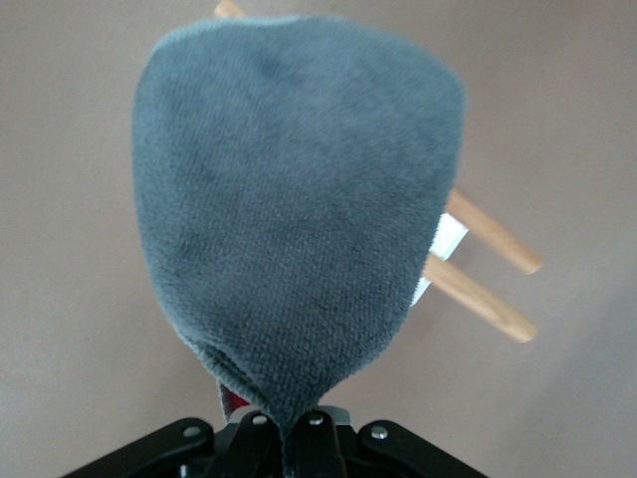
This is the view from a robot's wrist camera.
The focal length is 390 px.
[request] The spot at pixel (236, 148) further away than the spot at pixel (106, 418)? Write 1 for yes and 0 for no.
[reply] 0
[request] Which lies at the greater depth: the spot at pixel (132, 439) or the spot at pixel (270, 213)? Reply in plain English.
[reply] The spot at pixel (132, 439).
[request] distance camera the spot at pixel (218, 34)
Reply in plain English.
[reply] Approximately 15.6 centimetres.
[request] Let me know the depth of the spot at pixel (447, 84). Reply in plain English.
[reply] Roughly 16.8 centimetres.
[request] How far from the spot at pixel (132, 439) is the spot at pixel (447, 84)? Reply in plain English.
[reply] approx 35.4 centimetres
